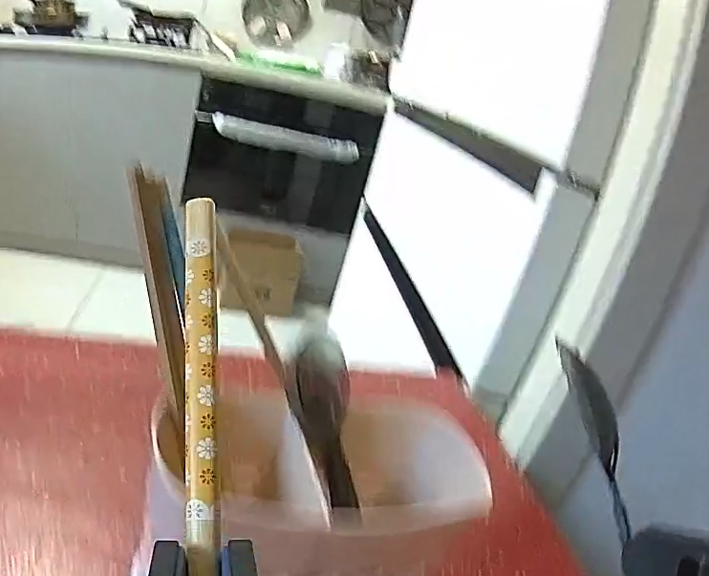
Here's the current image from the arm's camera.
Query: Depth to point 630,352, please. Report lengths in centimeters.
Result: 52.2 cm, roughly.
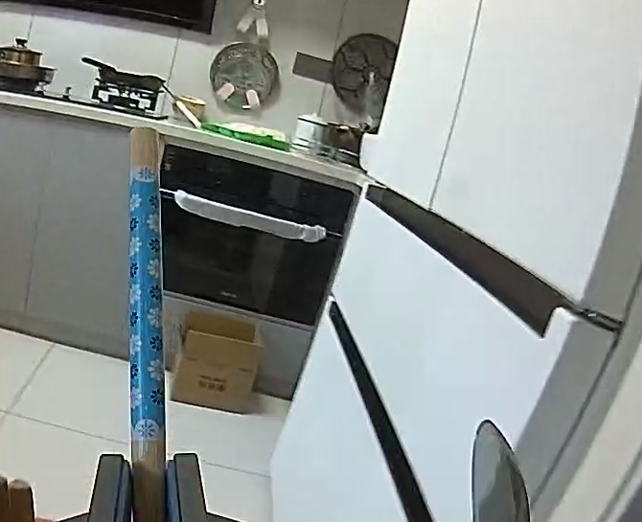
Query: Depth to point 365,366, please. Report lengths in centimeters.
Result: 100.9 cm, roughly.
